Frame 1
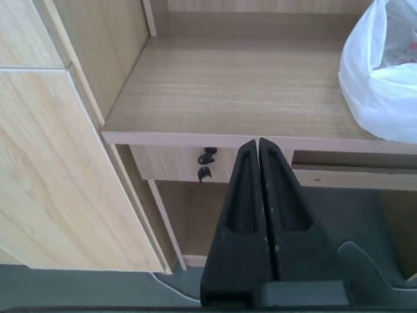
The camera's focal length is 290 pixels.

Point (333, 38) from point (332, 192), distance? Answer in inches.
approx 26.9 in
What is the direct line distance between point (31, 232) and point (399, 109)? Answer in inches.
It's about 30.4 in.
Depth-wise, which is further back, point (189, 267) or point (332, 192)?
Point (332, 192) is further away.
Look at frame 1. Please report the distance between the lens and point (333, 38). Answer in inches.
Looks like 23.2 in.
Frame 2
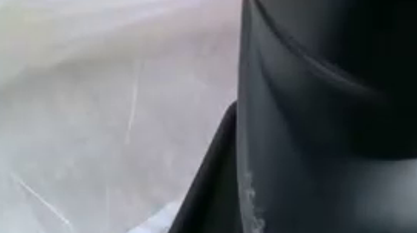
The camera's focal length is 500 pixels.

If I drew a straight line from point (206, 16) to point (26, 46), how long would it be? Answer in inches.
Approximately 3.5 in.
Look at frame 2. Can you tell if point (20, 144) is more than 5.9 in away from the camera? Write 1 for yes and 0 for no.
1
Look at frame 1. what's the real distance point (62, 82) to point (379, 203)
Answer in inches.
About 43.3 in.
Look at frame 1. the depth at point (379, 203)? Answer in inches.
Estimated at 40.7 in.
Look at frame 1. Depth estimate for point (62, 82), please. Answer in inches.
14.8 in or so.
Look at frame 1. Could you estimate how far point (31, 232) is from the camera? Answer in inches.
About 26.9 in.
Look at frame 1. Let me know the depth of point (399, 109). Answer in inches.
Point (399, 109) sits about 14.5 in away.
